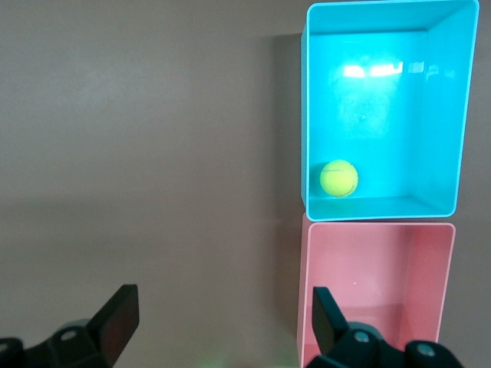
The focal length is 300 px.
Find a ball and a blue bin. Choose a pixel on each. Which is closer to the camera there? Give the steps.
Ball: at (338, 178), depth ≈ 50.4 cm
Blue bin: at (460, 114), depth ≈ 44.4 cm
Compare the depths: 44.4 < 50.4
Answer: blue bin
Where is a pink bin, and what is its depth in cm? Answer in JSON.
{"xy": [430, 230], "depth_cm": 53.6}
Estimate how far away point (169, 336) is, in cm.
63.4
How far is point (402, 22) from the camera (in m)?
0.477
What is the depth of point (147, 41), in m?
0.514
